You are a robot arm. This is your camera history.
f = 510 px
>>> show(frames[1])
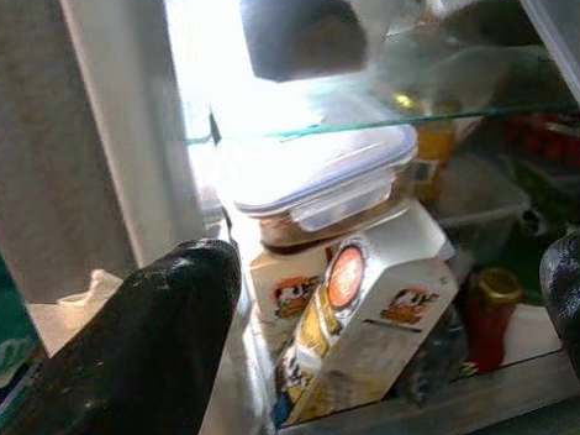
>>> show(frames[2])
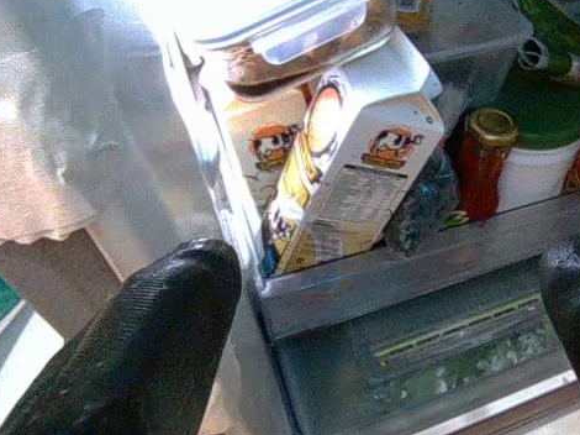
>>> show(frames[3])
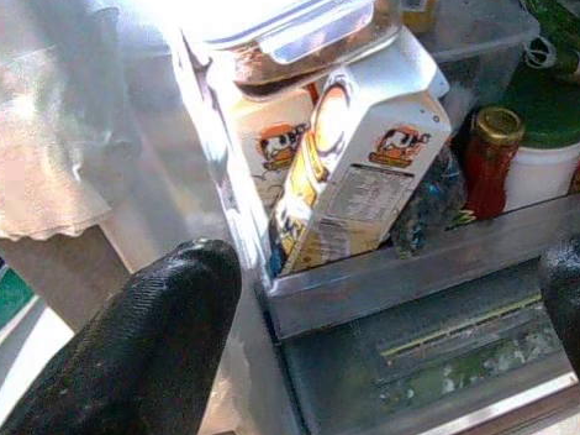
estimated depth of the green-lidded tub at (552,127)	0.404 m.
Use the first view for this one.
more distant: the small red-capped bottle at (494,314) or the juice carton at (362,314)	The small red-capped bottle.
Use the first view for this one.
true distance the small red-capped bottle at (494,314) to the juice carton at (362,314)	0.128 m.
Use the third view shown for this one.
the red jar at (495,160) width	0.038 m.
